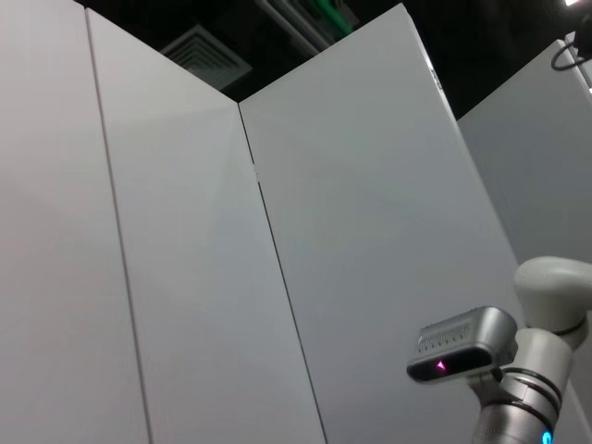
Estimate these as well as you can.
Which of point (524, 23) and point (360, 161) is at the greater distance from the camera?
point (524, 23)
Please tell me the depth of point (204, 225) as seen from the camera.
about 91.1 centimeters
Could you estimate how far point (304, 326) is from the camera?
about 101.0 centimeters
What is the direct line distance between point (499, 24) and point (304, 326)?
about 371.0 centimeters
Camera distance of point (332, 228)?
about 102.5 centimeters
What's the depth to point (80, 215)?
about 69.9 centimeters
Estimate, in the real 3D scene, the distance from point (332, 228) to point (360, 161).
about 13.2 centimeters
